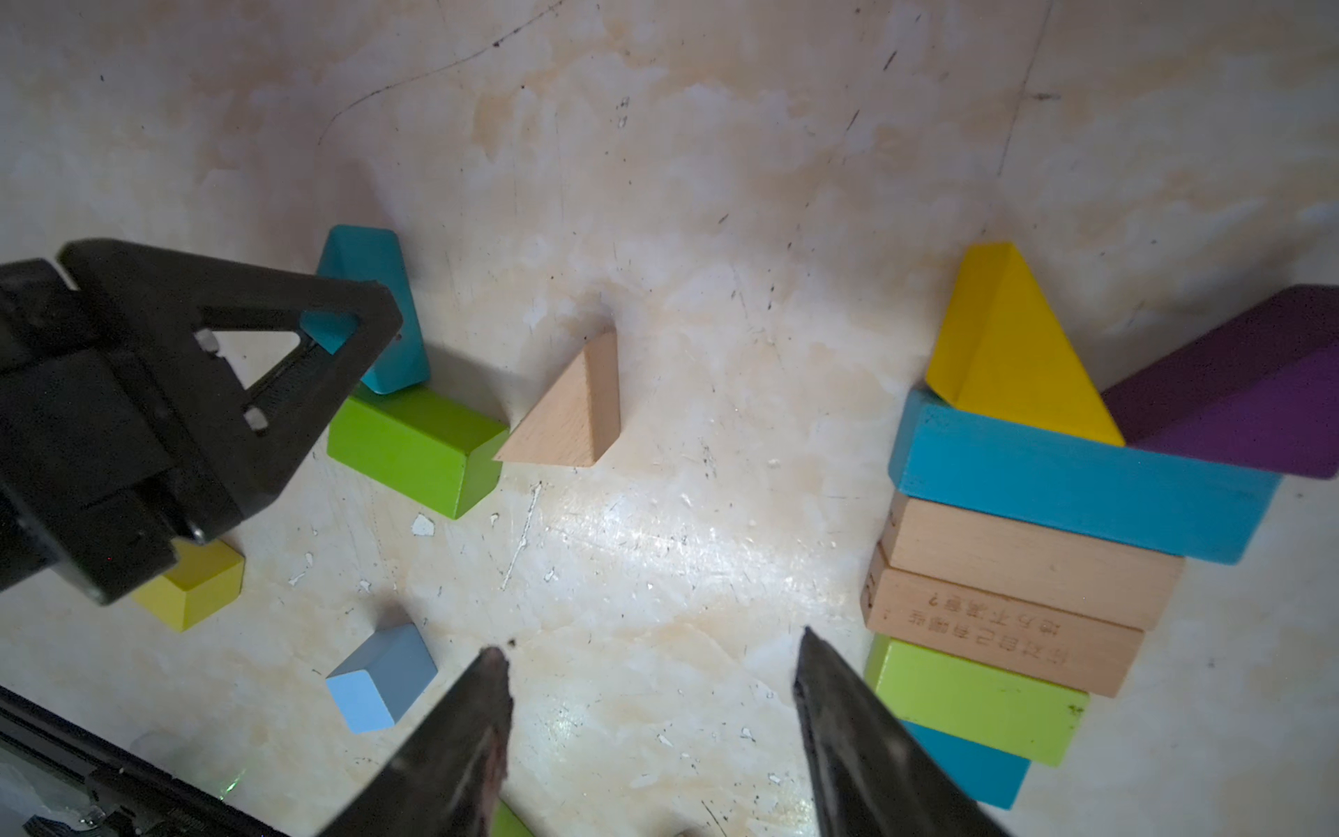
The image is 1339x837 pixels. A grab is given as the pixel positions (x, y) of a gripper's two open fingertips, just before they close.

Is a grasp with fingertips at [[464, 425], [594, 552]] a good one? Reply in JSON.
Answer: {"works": false, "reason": "misses"}

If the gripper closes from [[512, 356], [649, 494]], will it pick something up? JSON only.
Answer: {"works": true}

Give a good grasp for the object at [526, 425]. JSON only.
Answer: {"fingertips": [[543, 365], [637, 462]]}

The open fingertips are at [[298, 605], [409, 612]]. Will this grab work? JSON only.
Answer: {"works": false, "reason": "slips"}

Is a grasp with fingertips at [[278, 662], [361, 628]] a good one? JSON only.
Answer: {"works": false, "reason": "finger_hits_object"}

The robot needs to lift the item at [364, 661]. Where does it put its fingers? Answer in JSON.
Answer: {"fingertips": [[361, 608], [430, 717]]}

